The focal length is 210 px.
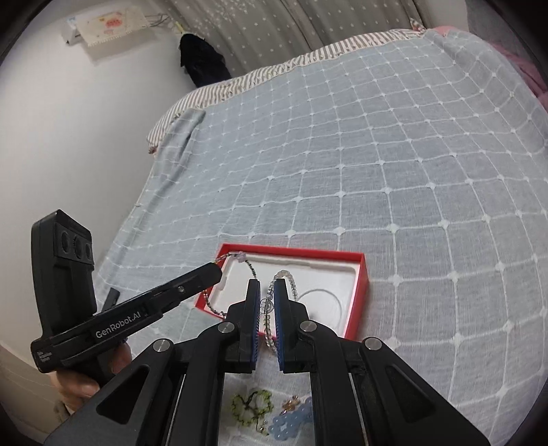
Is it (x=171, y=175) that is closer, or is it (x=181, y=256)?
(x=181, y=256)

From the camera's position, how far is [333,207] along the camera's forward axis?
0.848 feet

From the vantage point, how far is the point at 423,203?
19.4cm

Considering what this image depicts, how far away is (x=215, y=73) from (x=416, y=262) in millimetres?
2478

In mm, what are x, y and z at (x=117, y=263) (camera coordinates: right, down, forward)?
(-429, 91, 488)

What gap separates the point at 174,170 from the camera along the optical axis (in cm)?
62.8

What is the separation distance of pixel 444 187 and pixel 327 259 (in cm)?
18.4

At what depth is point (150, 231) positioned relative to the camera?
500mm

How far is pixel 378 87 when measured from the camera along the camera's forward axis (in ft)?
1.115

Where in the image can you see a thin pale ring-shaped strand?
[325,301]

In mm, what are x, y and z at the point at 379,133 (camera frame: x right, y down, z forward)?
(193, -170, 298)

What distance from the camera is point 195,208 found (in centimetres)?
43.9

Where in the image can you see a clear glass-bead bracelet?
(289,277)

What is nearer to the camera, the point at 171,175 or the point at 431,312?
the point at 431,312

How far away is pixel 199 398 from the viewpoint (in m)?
0.044

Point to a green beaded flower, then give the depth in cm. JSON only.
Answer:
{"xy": [251, 404], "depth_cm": 15.6}

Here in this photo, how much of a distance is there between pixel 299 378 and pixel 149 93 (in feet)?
6.290

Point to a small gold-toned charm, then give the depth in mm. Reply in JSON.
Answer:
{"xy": [291, 401], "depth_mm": 144}

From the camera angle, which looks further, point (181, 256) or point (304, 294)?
point (181, 256)

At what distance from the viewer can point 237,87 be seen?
63.6cm

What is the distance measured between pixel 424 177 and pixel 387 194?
2.38 inches
